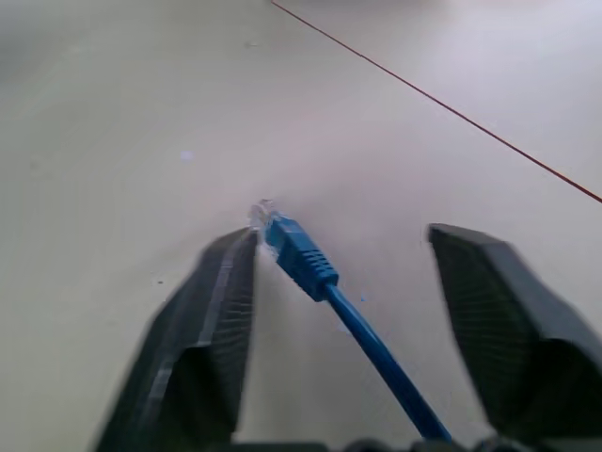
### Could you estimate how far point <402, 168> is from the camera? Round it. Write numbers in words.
fifteen centimetres

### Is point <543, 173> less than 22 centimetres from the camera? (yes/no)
yes

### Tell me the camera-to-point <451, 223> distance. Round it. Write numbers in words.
thirteen centimetres

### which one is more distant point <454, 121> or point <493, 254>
point <454, 121>

